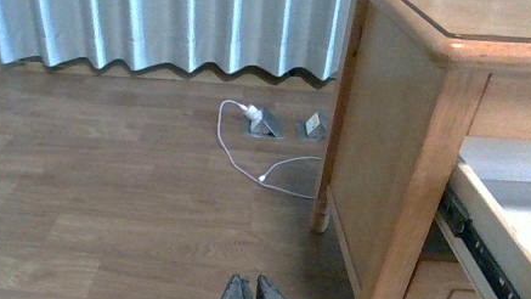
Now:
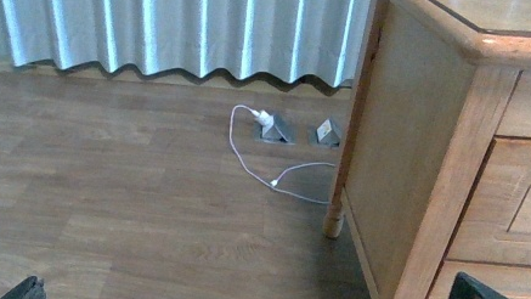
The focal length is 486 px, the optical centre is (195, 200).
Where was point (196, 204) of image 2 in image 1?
[184, 201]
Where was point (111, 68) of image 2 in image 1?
[99, 64]
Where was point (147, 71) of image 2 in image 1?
[136, 66]
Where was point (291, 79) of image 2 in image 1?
[279, 72]
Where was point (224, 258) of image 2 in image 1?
[211, 255]
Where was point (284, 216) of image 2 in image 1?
[272, 212]
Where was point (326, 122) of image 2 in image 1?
[314, 115]
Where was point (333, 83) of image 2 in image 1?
[322, 76]
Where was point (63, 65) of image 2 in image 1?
[51, 61]
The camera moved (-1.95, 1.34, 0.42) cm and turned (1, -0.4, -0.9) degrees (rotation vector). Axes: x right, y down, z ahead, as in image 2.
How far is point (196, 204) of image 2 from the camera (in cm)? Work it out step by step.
Match in image 1: (184, 201)
Lens distortion: small
Corrected for the turn = (184, 201) rotated by (-1, 0.4, 0.9) degrees = (187, 209)
Disparity in x = 187 − 196 = -9 px, too small to triangulate
Estimated depth ≈ 110.9 cm
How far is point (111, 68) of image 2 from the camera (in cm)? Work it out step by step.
Match in image 1: (99, 64)
Lens distortion: small
Corrected for the turn = (99, 64) rotated by (-1, 0.4, 0.9) degrees = (105, 72)
Disparity in x = 105 − 111 = -6 px, too small to triangulate
Estimated depth ≈ 173.3 cm
